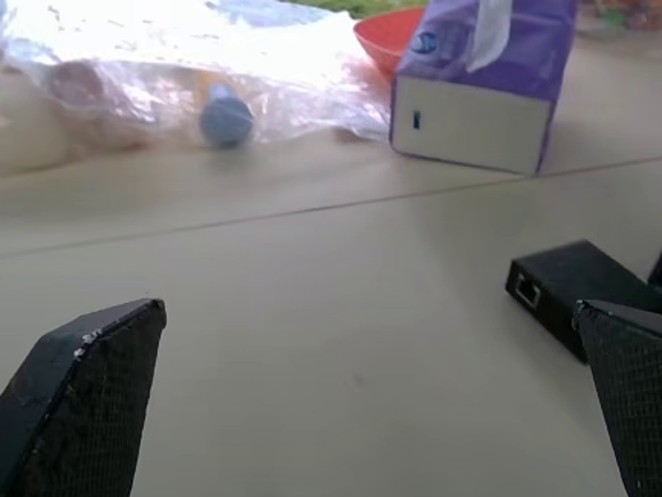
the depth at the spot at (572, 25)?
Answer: 395mm
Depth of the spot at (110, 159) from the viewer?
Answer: 404mm
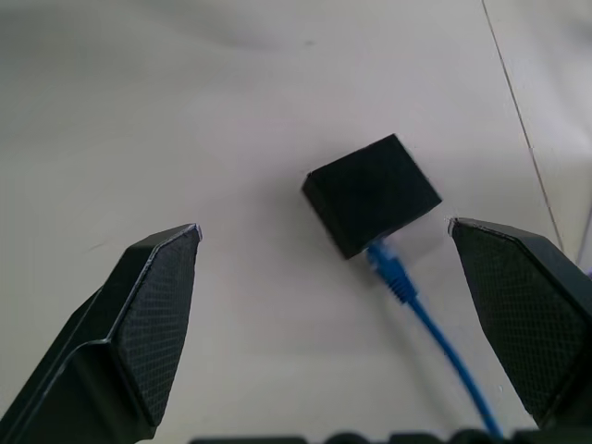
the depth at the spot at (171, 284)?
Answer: 79mm
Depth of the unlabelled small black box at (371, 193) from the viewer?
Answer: 183mm
